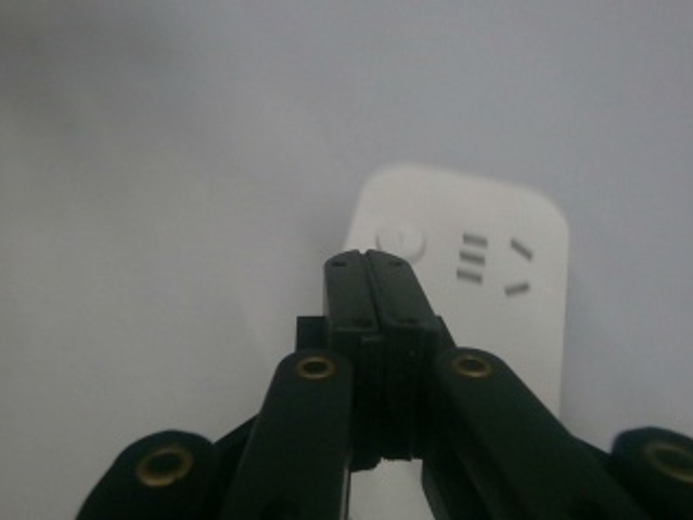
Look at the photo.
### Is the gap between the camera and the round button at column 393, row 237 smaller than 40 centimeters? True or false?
true

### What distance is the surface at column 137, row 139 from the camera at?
Looks like 20.6 centimeters.

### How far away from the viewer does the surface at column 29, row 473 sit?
I'd say 14.2 centimeters.

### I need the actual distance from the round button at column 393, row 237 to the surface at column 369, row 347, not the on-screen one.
About 7.9 centimeters, straight-line.

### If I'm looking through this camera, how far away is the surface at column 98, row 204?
Approximately 18.9 centimeters.

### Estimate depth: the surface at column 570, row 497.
Its depth is about 4.6 centimeters.

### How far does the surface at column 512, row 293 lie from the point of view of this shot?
That's 14.4 centimeters.

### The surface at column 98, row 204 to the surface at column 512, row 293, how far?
They're about 16.3 centimeters apart.

